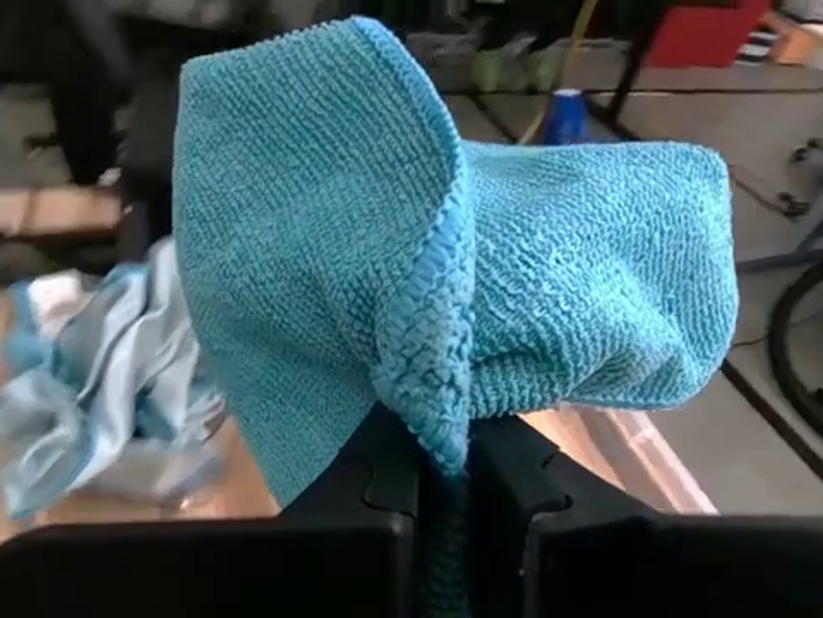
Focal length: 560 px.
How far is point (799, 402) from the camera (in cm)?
175.7
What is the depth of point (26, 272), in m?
0.586
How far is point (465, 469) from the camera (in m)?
0.080
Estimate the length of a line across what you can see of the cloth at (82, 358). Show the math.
Actual size ≈ 18.7 cm
Edges: (58, 275), (121, 493)
Apparent size = √((121 - 58)² + (493 - 275)²) = 227 px
